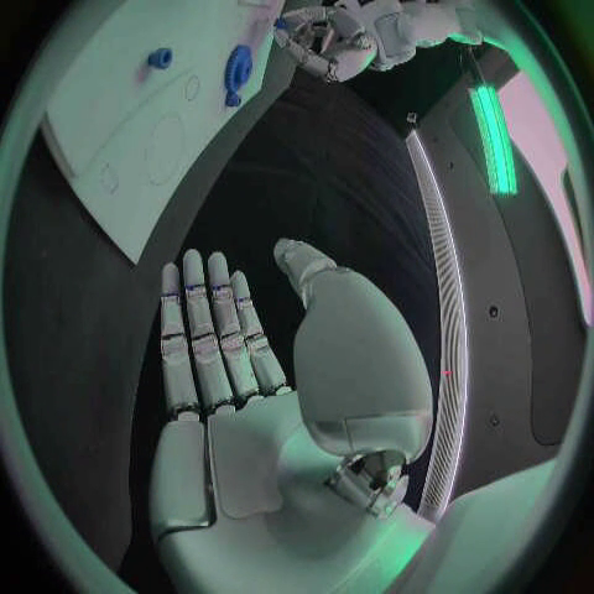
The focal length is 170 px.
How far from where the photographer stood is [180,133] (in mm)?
124

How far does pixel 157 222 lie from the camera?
15.4 cm

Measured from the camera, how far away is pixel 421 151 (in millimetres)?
1685

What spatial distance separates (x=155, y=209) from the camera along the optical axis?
0.462 ft

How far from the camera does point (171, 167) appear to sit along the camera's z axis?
0.139m

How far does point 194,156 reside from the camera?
176mm

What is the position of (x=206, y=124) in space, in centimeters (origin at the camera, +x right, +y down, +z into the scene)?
(-11.9, -18.6, 16.2)

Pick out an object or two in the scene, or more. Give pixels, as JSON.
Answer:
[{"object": "gear", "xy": [236, 68]}]

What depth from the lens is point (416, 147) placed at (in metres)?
1.769

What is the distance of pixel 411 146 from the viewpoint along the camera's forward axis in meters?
1.871

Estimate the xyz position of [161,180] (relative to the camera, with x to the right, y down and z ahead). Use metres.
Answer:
(-0.145, -0.101, 0.131)
